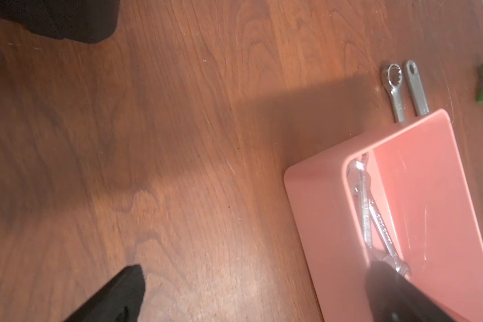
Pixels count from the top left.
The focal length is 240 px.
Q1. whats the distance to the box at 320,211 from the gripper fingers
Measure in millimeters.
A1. 107 millimeters.

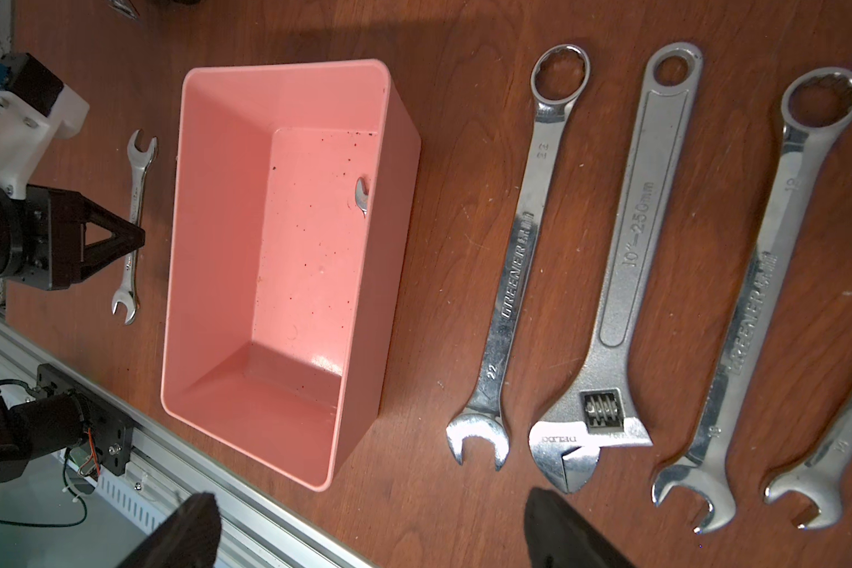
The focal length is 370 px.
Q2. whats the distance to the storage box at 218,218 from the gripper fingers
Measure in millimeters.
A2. 254 millimeters.

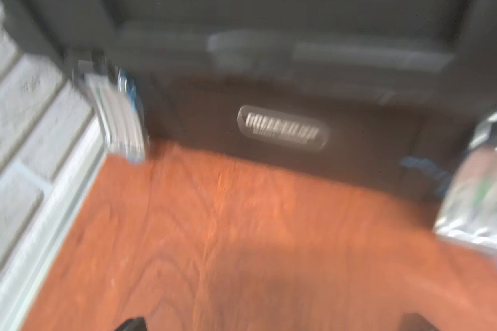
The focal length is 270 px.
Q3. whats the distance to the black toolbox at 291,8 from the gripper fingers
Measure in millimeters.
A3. 112 millimeters.

